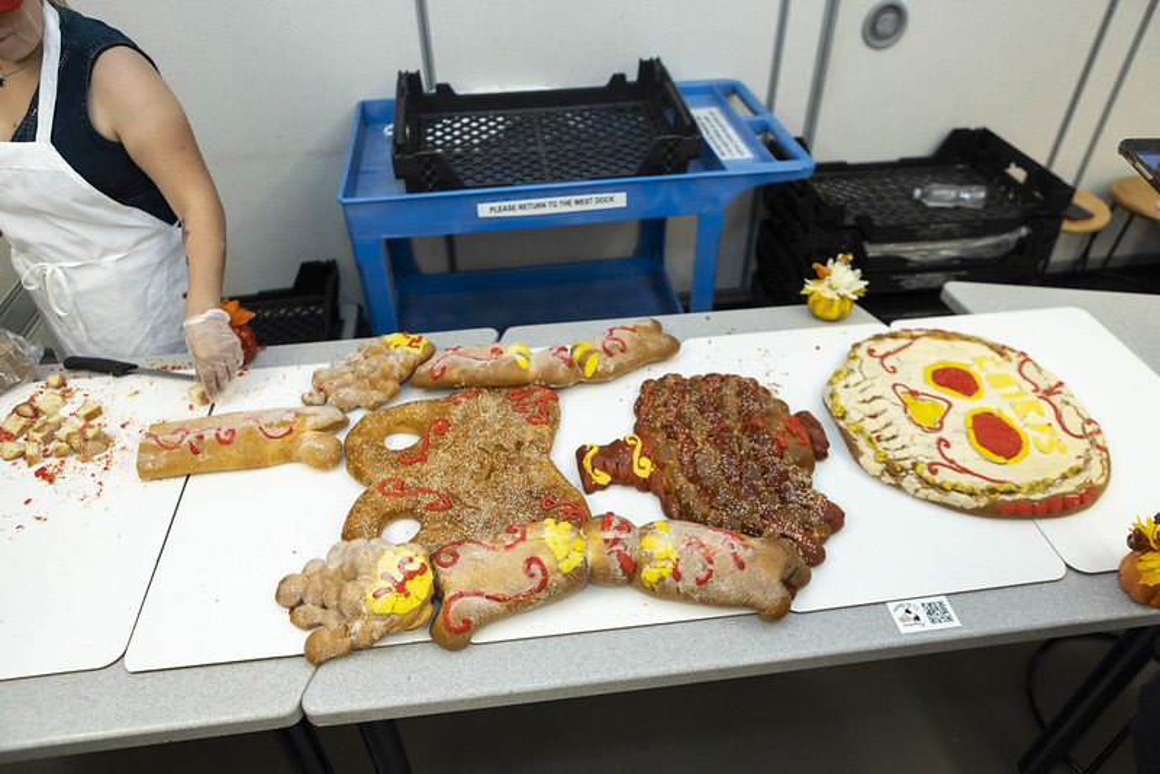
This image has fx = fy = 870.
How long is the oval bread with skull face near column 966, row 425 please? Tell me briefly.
Probably 0.44 m.

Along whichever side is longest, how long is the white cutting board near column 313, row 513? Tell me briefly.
About 1.17 m.

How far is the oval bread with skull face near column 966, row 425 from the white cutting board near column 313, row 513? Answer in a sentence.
It comes to 0.96 m.

